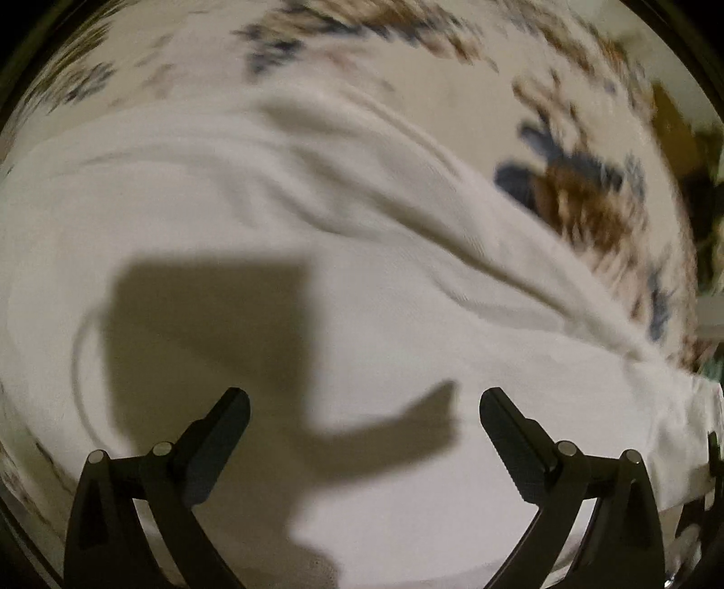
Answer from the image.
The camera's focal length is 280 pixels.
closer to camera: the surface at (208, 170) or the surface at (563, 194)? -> the surface at (208, 170)
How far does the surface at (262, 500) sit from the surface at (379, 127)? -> roughly 0.20 meters
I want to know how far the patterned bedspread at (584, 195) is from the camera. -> roughly 0.15 meters
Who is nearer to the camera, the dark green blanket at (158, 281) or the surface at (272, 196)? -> not in view
